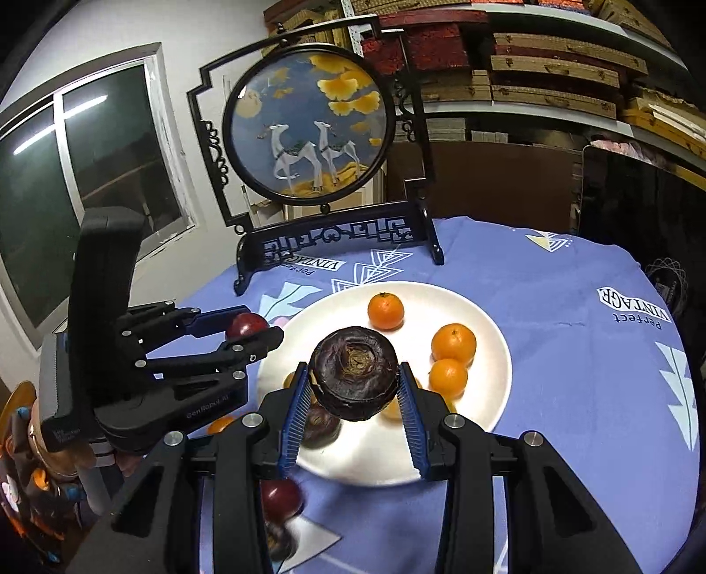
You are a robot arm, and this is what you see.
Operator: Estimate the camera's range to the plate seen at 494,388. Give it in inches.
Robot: roughly 8.4 in
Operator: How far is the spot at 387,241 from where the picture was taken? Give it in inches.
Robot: roughly 20.1 in
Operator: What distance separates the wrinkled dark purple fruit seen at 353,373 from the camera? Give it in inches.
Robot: roughly 4.2 in
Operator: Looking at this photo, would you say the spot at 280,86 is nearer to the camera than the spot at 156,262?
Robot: yes
